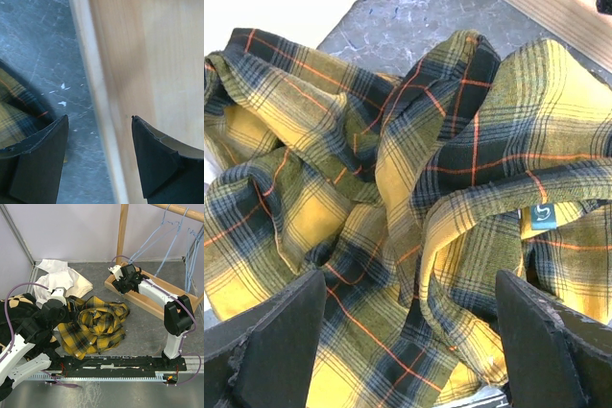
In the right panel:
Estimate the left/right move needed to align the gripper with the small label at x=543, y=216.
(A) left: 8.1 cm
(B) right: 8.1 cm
B
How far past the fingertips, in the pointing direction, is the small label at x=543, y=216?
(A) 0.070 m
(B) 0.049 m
A
